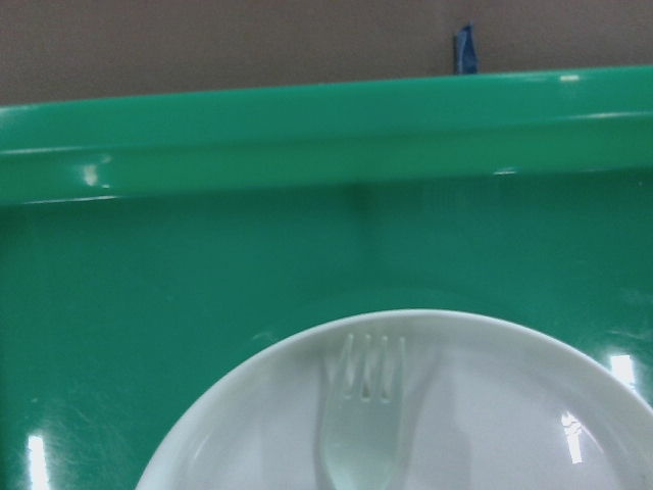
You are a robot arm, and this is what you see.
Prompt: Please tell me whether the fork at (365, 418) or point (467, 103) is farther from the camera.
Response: That's the fork at (365, 418).

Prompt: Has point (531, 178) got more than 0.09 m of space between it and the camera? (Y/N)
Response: Y

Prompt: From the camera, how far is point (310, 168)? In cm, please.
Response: Looks like 14.8 cm.

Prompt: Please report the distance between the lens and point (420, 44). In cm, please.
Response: Its depth is about 15.7 cm.

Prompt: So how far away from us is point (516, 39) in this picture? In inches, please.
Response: I'd say 6.2 in.

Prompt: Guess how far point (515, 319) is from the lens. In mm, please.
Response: It's roughly 160 mm from the lens.

